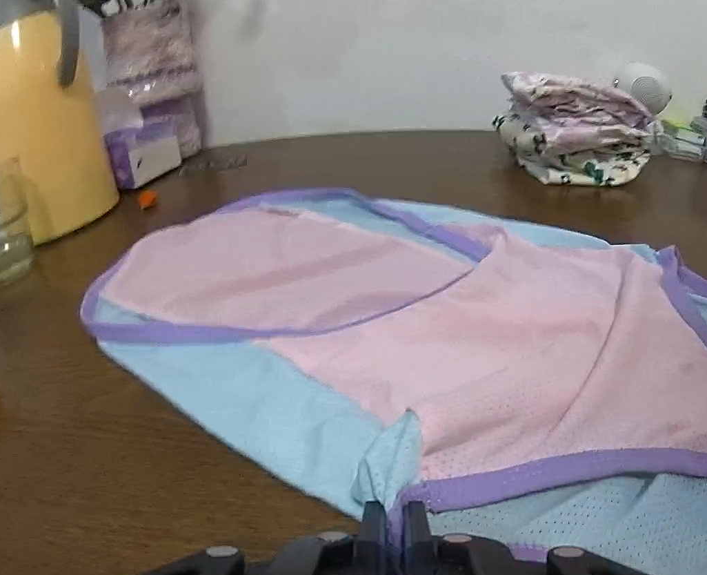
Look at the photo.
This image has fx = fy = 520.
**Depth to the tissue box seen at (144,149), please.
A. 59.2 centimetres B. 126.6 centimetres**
A

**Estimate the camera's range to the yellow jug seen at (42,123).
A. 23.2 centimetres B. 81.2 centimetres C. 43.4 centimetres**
C

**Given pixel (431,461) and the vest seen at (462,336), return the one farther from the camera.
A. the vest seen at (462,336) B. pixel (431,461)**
A

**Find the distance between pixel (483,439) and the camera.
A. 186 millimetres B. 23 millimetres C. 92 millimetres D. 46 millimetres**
A

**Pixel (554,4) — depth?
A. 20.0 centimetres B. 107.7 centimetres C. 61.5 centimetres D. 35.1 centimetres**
C

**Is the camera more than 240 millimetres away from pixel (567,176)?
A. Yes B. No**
A

